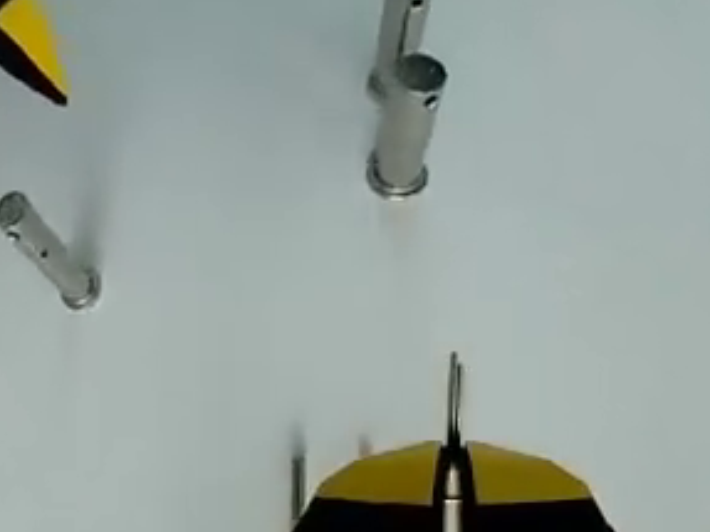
Input: Check: point 622,100 nearer than 40 cm to camera?
Output: yes
Input: Can you tell how far point 213,315 is from the camera? Tell me briefly.
Output: The depth is 19.4 cm.
Input: Guess how far point 65,392 is from the lens. Tell me briefly.
Output: About 17.7 cm from the camera.
Input: As seen in the photo, which lies farther from the camera: point 347,355 or point 256,112? Tell me briefly.
Output: point 256,112
Input: Straight-line distance, point 65,392 to point 347,355? Tell me briefly.
Output: Around 11.2 cm.
Input: Is point 28,424 nearer to the point the photo was taken from than point 367,63?
Output: yes
Input: Between point 367,63 and point 28,424, what's the distance? Tell me briefly.
Output: Straight line: 22.9 cm.
